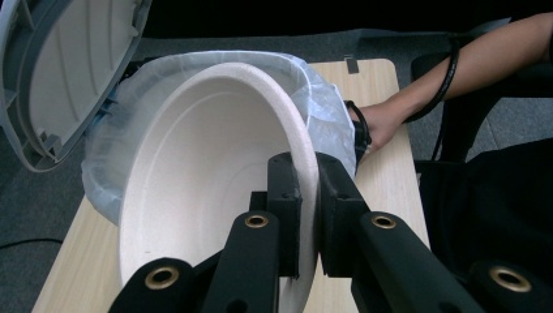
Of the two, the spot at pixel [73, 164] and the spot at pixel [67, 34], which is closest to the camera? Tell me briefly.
the spot at pixel [67, 34]
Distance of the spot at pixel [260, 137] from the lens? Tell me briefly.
Looks like 18.1 cm.
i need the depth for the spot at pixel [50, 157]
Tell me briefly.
About 20.4 cm.
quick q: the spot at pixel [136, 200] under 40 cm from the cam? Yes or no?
yes
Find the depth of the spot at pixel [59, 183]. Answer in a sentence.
Its depth is about 143.2 cm.
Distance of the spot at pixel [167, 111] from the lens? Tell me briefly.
Depth: 18.4 cm.
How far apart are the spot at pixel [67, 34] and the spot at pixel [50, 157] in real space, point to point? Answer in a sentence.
It comes to 8.7 cm.
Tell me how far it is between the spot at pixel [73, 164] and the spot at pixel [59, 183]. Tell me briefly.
Straight line: 11.0 cm.
